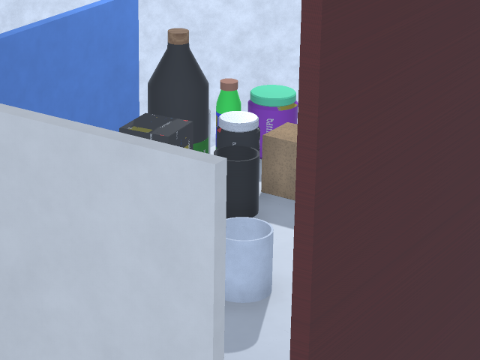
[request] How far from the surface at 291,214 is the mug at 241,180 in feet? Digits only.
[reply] 0.3
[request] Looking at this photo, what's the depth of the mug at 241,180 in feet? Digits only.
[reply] 7.2
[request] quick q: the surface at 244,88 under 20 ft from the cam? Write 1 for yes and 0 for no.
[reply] 1
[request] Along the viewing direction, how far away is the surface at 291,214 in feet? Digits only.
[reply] 7.3
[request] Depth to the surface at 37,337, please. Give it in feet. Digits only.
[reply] 5.0
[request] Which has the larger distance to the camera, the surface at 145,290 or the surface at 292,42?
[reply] surface at 292,42
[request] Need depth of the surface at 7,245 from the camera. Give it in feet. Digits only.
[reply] 5.0
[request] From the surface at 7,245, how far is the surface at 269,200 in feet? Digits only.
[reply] 2.7
